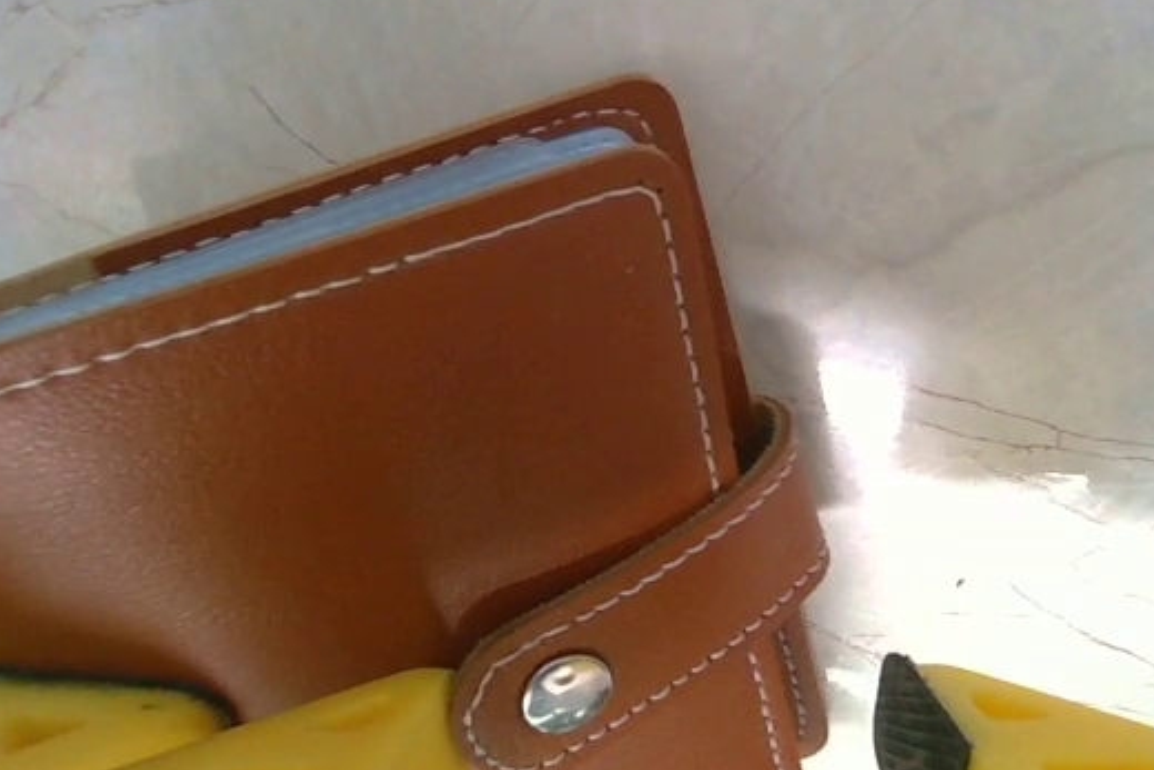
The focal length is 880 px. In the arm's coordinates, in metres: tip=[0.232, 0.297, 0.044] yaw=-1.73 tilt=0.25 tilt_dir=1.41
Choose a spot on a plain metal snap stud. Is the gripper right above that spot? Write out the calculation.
Plain metal snap stud: at (567, 691)
Spot straight below the gripper: (682, 698)
Gap right in the image ~ -0.011 m
Gap up in the image ~ 0.005 m
Image right, in the arm's axes = (cos(yaw), sin(yaw)) = (cos(-1.73), sin(-1.73)) = (-0.159, -0.987)
Image up, in the arm's axes = (-sin(yaw), cos(yaw)) = (0.987, -0.159)
Move = gap right * image right + gap up * image up = -0.011 * (-0.159, -0.987) + 0.005 * (0.987, -0.159) = (0.007, 0.010) m
New position = tip + move = (0.232, 0.297) + (0.007, 0.010) = (0.239, 0.307) m
Length of the move = sqrt(0.007**2 + 0.010**2) = 0.012 m
Lined up (within 0.02 m)? 0.012 < 0.02, so yes
